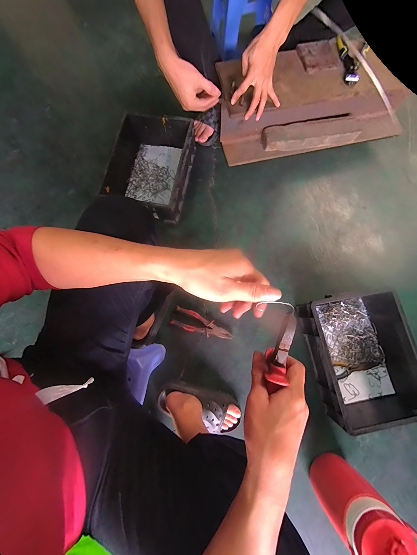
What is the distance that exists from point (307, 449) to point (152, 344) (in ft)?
1.864

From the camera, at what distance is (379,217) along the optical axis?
725mm

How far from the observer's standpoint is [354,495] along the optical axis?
43.7 cm

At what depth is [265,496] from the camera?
0.173m

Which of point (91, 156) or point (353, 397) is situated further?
point (91, 156)

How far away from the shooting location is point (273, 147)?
74.7 cm

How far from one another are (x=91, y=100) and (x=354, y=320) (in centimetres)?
148.2

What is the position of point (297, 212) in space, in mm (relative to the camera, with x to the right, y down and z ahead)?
(330, -240, 740)

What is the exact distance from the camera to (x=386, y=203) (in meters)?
0.731

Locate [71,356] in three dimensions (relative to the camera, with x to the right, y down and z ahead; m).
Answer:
(-0.252, 0.146, 0.366)

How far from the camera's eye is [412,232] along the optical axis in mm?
716

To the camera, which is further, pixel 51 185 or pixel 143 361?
pixel 51 185

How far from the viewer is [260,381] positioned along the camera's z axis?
22.7 centimetres

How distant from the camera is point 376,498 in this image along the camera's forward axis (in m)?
0.440

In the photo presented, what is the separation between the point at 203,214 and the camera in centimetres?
72.0

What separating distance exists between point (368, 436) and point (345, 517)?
264 millimetres

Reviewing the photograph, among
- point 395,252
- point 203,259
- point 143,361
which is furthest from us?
point 395,252

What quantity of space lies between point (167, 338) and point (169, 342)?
0.045ft

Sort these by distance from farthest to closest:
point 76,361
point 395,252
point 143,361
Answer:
1. point 395,252
2. point 143,361
3. point 76,361

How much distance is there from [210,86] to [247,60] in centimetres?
14.6

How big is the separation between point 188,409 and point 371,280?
2.310ft

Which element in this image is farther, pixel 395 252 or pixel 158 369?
pixel 395 252

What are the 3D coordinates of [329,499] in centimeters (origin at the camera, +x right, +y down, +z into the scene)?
(28.5, 52.4, 46.9)
